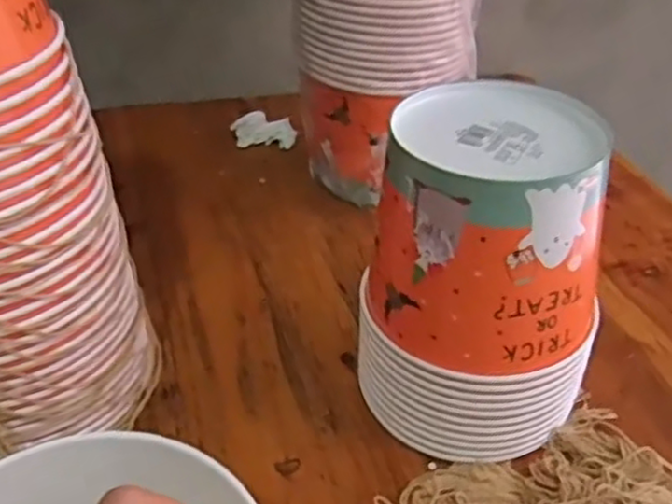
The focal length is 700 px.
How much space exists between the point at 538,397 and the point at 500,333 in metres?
0.067

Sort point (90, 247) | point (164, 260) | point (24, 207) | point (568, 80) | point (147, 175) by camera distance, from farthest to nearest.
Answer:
1. point (568, 80)
2. point (147, 175)
3. point (164, 260)
4. point (90, 247)
5. point (24, 207)

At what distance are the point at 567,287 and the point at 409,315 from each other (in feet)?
0.320

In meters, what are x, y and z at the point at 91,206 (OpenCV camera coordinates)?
(-0.148, -0.027, 0.435)

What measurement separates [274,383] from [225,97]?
464mm

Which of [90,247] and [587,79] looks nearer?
[90,247]

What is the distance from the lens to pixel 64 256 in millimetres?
421

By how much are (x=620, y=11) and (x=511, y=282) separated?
749 mm

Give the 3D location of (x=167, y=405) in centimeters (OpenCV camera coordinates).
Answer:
(-12.4, 11.3, 52.4)

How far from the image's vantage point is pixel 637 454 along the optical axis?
0.461m

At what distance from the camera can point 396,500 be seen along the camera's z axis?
463 millimetres

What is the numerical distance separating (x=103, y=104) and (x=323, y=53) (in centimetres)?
32.0

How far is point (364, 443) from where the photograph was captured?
1.614 ft

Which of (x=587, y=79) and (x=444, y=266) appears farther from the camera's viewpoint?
(x=587, y=79)

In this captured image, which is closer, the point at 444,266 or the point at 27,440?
the point at 444,266

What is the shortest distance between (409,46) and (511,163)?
24.1cm

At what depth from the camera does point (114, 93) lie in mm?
829

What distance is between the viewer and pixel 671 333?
57.5 centimetres

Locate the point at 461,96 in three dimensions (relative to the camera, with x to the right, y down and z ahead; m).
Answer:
(0.081, -0.100, 0.448)

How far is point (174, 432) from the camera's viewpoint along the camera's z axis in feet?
1.660

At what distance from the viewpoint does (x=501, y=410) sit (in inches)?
17.59

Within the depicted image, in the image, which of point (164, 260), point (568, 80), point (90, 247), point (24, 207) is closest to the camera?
point (24, 207)

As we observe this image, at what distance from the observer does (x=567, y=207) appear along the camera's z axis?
0.378 metres
